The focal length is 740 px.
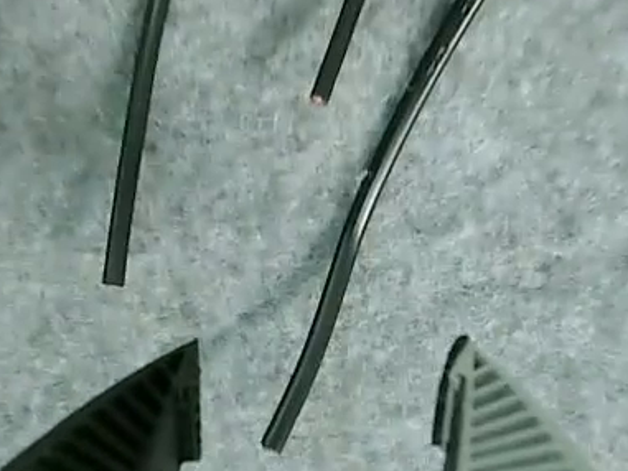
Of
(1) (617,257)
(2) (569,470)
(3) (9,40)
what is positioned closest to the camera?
(2) (569,470)

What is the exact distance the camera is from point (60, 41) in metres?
0.163

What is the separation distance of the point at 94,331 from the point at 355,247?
6.9 cm

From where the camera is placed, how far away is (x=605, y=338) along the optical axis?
0.192m

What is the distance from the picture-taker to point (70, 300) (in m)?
0.182

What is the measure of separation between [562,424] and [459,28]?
10.5cm

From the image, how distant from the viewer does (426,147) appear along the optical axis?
0.175 metres

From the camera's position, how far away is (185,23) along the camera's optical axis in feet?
0.536

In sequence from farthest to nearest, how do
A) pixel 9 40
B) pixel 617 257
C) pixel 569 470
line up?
pixel 617 257 > pixel 9 40 > pixel 569 470

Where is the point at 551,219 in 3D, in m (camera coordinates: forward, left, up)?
(0.181, -0.055, 0.004)

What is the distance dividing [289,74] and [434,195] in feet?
0.144

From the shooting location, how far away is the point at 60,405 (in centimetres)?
19.1

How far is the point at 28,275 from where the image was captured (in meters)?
0.179

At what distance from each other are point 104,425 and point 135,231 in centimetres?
8.1

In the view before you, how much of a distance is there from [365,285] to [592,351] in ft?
0.195

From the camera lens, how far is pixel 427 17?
166 mm

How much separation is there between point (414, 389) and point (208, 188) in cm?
7.4

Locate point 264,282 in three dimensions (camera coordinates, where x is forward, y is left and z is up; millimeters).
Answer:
(183, 12, -12)

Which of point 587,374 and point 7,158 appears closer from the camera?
point 7,158

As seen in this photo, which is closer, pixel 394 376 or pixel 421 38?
pixel 421 38

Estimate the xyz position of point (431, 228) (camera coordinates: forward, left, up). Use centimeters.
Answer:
(18.1, -2.8, 0.2)

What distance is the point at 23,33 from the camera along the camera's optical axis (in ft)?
0.532

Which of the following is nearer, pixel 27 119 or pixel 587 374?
pixel 27 119
